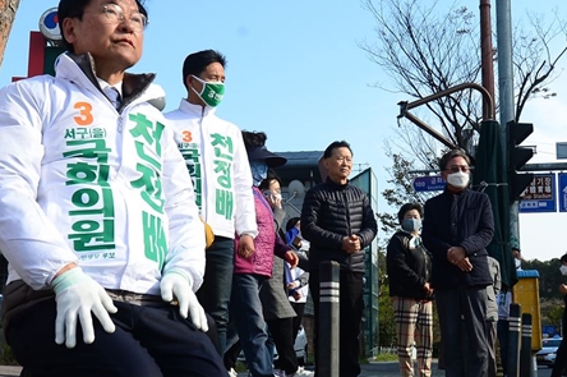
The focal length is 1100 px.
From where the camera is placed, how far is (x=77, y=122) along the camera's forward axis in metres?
3.58

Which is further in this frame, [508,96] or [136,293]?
[508,96]

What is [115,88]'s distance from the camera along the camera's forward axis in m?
3.79

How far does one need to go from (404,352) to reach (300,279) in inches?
83.8

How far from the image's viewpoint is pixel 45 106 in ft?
11.8

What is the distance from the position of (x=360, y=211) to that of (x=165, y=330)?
5410 millimetres

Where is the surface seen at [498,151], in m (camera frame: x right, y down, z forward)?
(2.41, -0.42, 12.33)

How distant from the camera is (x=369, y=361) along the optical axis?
21227 mm

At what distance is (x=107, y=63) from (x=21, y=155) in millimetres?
539

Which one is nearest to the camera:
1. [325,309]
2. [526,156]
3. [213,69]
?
[213,69]

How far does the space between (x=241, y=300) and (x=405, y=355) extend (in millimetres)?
3441

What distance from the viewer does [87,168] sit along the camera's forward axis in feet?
11.5

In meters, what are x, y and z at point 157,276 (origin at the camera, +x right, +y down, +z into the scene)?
(-0.41, 0.29, 3.59)

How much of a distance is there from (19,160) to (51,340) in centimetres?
58

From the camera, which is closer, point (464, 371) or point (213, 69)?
point (213, 69)

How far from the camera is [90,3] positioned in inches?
151

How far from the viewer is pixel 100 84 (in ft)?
12.2

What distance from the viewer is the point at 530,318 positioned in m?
12.1

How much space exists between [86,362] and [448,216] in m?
5.55

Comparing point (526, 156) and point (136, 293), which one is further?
point (526, 156)

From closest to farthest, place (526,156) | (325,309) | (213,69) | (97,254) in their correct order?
(97,254), (213,69), (325,309), (526,156)

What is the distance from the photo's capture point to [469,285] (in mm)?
8288

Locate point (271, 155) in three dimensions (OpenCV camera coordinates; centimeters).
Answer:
(-10, -26, 858)
